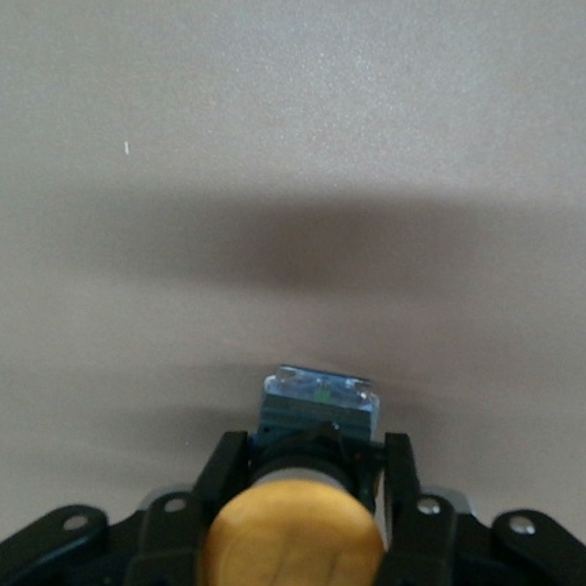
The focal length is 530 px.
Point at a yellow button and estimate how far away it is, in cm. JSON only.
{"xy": [290, 537], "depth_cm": 10.5}
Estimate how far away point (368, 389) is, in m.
0.175
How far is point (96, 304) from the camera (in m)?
0.179
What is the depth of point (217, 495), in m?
0.123
